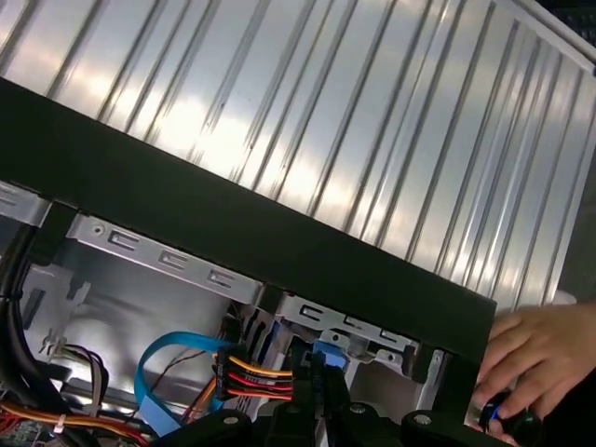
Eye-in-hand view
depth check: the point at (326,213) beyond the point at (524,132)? no
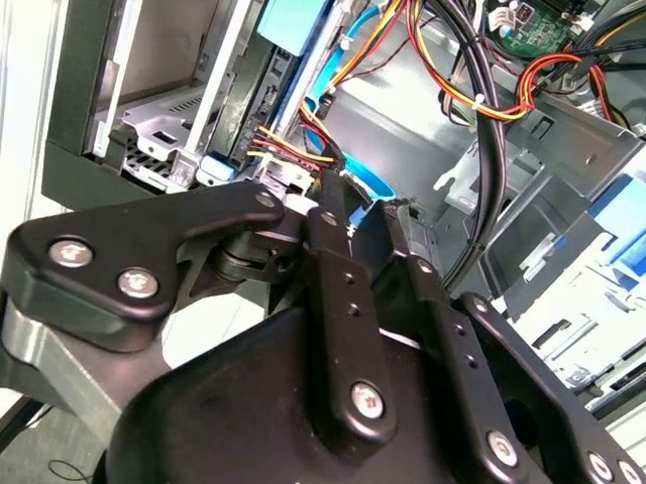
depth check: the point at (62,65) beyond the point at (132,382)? yes
